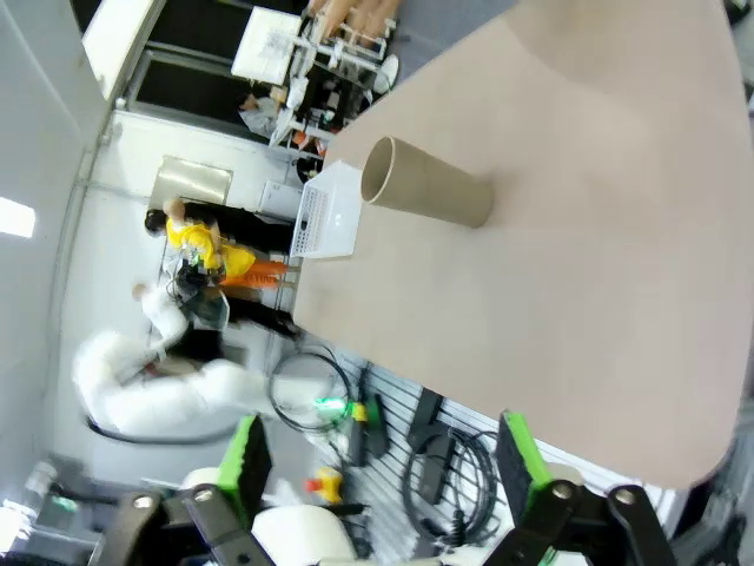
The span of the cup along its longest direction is 171 mm.
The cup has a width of 71 mm.
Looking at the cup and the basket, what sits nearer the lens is the cup.
